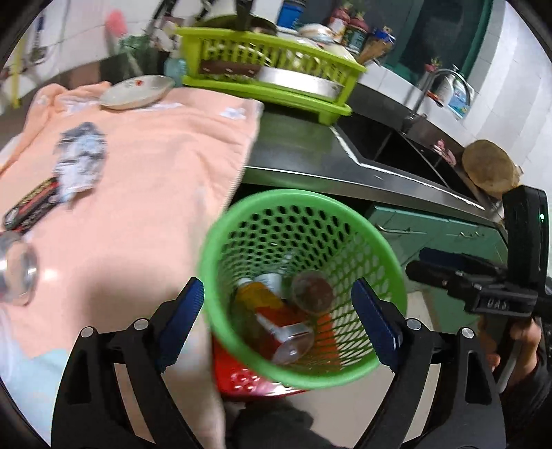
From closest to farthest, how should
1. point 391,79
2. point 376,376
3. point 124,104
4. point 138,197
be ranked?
point 138,197
point 124,104
point 391,79
point 376,376

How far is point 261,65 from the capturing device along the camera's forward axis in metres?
0.34

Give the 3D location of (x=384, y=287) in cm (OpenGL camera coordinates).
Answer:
(16.1, -9.7, -28.4)

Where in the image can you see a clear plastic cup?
[312, 292]

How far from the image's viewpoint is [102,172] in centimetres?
19.6

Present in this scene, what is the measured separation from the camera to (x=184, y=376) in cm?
11.6

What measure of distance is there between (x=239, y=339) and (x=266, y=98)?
0.44 m

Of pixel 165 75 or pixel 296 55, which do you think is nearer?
pixel 296 55

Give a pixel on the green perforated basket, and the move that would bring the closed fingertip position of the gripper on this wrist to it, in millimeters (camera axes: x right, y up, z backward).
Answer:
(380,242), offset (159, 5, -173)

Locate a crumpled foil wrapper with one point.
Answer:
(81, 155)

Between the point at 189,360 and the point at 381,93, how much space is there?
95.7cm

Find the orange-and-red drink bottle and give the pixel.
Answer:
[273,321]

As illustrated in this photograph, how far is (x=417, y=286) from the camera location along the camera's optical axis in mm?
1021

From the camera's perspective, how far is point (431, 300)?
1.07 metres

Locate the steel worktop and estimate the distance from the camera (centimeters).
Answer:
(311, 155), 35.3 centimeters

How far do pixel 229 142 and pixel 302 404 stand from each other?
0.91 m

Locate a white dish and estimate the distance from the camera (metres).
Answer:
(136, 92), 0.355 metres

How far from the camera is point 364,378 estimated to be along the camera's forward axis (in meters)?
0.72

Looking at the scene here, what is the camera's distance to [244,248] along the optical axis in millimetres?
333

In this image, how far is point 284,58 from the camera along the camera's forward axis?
1.105ft

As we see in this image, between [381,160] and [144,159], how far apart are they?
0.90 metres

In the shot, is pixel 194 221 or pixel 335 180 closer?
pixel 194 221

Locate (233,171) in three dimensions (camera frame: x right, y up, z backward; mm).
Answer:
(-58, 68, -273)
